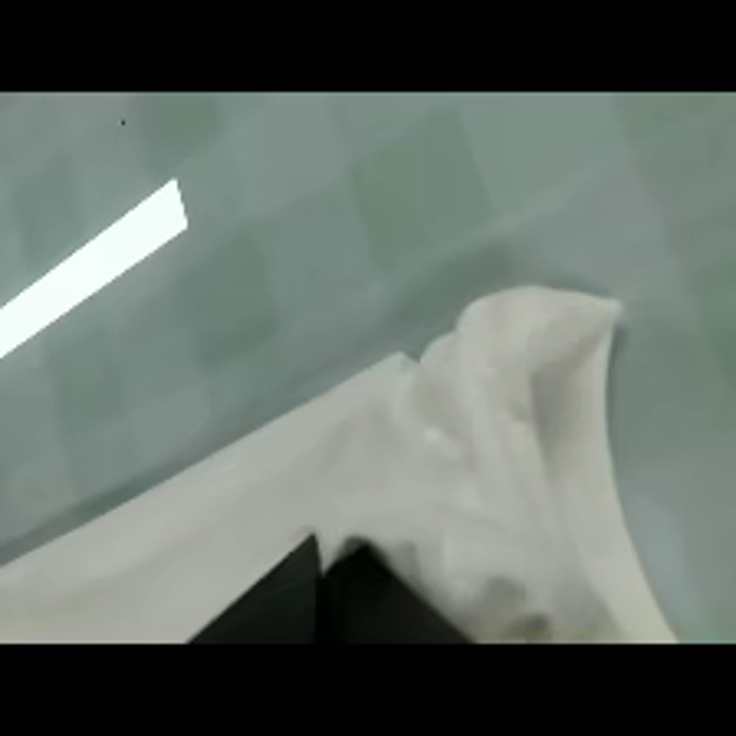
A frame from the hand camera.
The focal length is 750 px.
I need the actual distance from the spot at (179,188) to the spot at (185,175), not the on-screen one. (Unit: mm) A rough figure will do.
5 millimeters
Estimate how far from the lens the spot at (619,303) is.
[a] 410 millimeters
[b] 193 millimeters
[b]
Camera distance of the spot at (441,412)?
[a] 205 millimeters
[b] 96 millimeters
[a]
